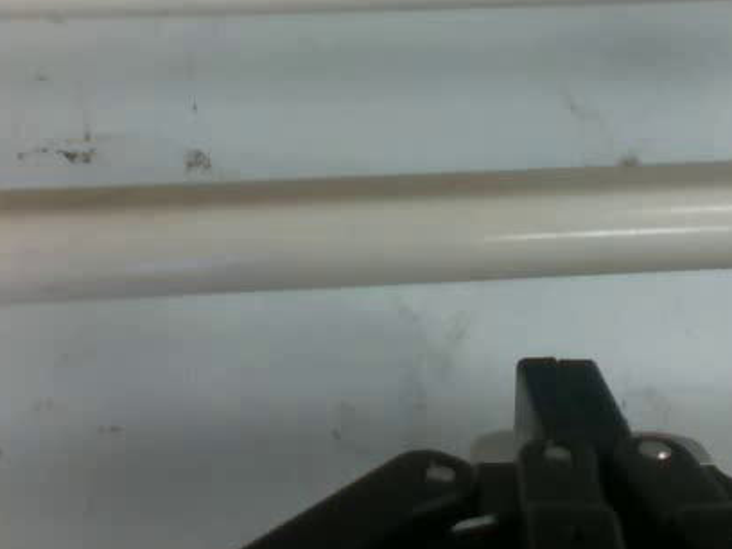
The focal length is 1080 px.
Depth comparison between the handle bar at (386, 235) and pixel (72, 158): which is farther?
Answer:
Pixel (72, 158).
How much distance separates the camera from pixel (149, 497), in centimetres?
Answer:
28.1 cm.
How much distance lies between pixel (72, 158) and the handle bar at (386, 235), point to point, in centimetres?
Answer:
17.9 cm.
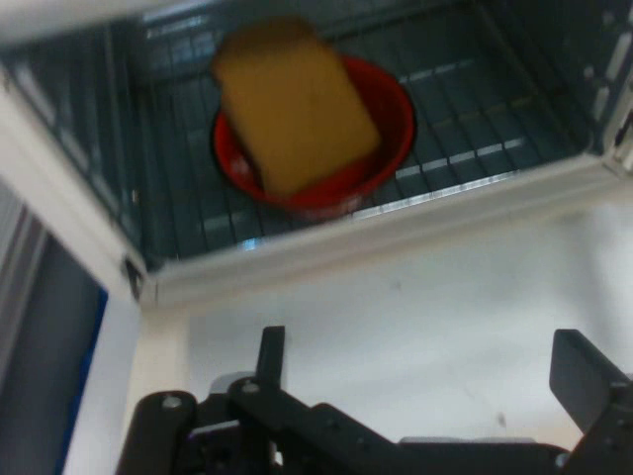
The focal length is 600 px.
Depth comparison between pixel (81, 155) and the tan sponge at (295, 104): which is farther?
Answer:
The tan sponge at (295, 104).
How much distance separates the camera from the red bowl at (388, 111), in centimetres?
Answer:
47.9 cm.
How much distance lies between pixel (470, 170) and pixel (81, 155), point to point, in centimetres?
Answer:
32.2 cm.
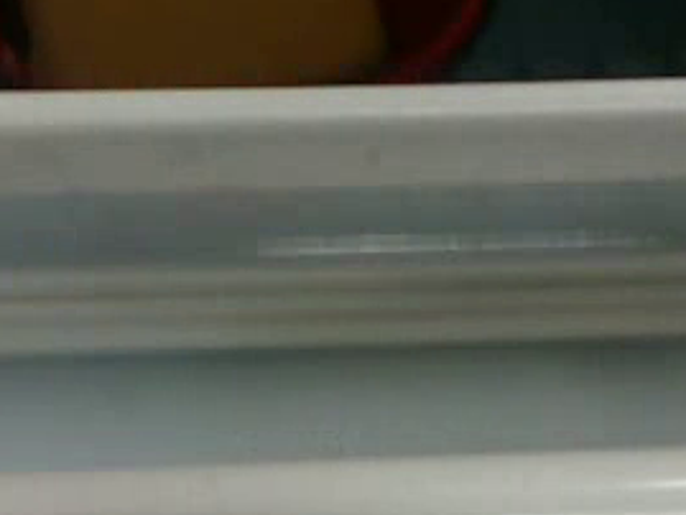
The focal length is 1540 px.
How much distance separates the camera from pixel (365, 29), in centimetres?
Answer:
45.4 cm.
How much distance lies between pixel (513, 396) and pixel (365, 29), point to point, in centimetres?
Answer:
11.6 cm.
